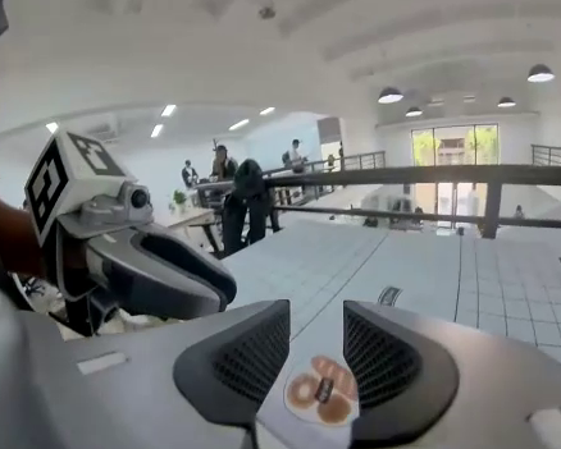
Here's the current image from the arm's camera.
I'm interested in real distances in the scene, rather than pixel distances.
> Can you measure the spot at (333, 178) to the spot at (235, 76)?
2.781 m
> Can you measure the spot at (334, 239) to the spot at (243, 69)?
3.249 m
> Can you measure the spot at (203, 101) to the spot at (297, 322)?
3.047 m
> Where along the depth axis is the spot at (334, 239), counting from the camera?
0.804 m
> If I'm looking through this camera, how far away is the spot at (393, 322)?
0.070 m
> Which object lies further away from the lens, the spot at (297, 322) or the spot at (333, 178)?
The spot at (333, 178)
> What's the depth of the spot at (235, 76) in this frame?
2.565 m
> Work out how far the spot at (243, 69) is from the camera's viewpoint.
2.604 m
